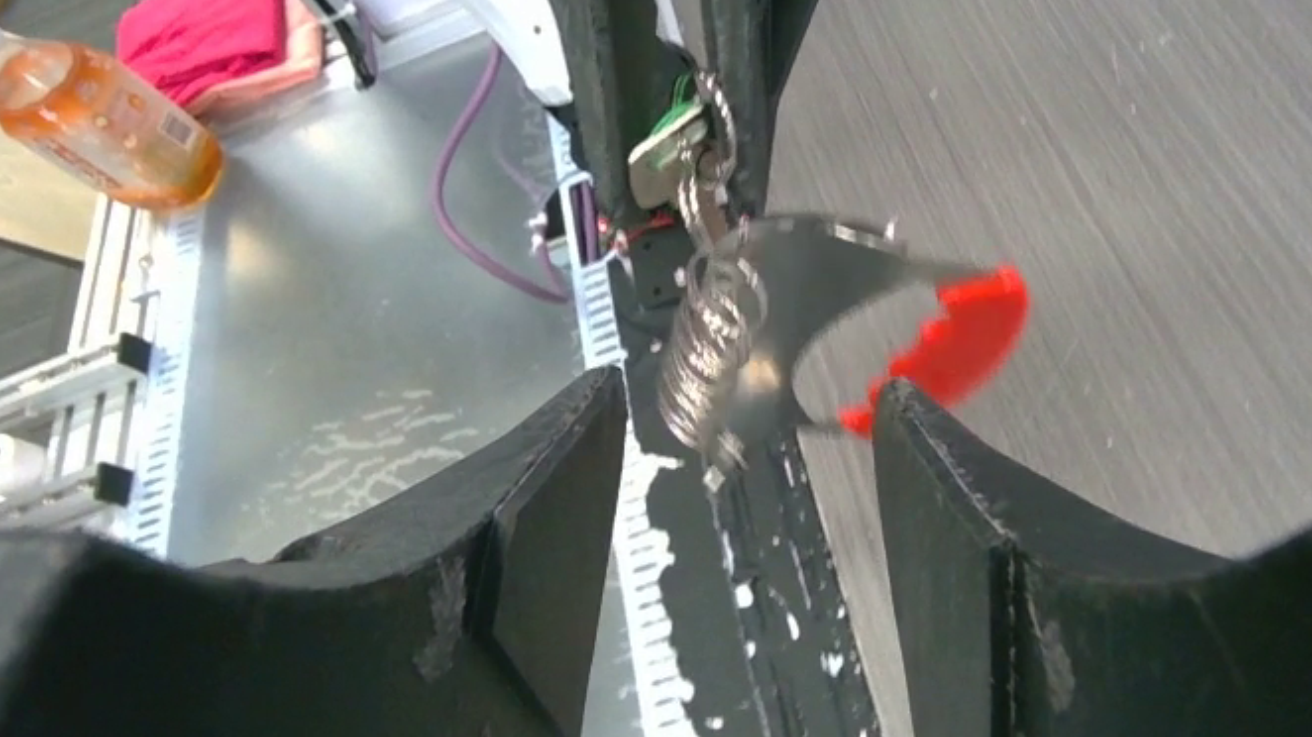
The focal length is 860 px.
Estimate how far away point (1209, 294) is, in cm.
51.5
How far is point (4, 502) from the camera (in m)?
0.642
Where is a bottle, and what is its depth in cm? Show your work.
Position in the image: (82, 111)
Edge pixels: (49, 161), (113, 58)
Apparent span = sqrt((113 - 49)^2 + (161 - 58)^2) = 121 px
True span: about 9.7 cm
Depth = focal length * true span / apparent span = 860 * 9.7 / 121 = 68.9 cm
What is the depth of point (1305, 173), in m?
0.534
